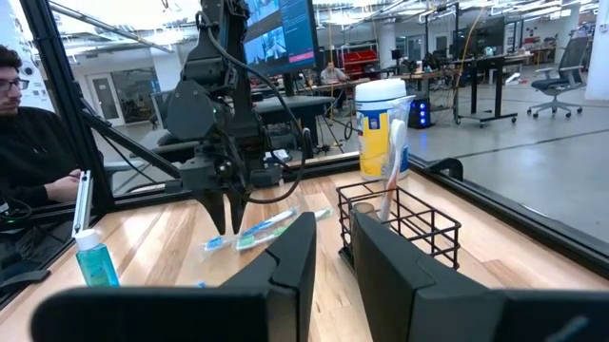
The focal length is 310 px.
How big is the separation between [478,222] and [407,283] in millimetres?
486

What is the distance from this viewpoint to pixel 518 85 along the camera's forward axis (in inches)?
226.99

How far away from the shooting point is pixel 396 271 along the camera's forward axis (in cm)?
6.6

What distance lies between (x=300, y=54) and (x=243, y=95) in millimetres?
468

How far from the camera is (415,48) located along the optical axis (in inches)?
205.81

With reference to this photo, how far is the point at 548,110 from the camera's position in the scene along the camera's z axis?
4.82 metres

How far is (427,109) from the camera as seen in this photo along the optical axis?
484.8cm

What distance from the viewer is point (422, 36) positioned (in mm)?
5183

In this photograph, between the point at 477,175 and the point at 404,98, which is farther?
the point at 477,175

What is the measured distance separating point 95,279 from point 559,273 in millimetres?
571

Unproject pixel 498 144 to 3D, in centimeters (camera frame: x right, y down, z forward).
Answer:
(228.4, -32.9, 363.5)

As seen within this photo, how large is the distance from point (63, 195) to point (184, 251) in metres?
0.95

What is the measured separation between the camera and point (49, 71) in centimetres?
62.2

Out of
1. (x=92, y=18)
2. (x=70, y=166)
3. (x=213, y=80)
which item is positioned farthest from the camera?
(x=92, y=18)

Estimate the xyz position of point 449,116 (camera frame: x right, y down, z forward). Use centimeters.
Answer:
(246.9, -96.1, 526.0)

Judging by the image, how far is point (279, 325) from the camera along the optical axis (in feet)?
0.14

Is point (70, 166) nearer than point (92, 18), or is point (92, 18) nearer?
point (70, 166)

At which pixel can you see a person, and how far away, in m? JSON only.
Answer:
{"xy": [20, 142], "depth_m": 1.102}
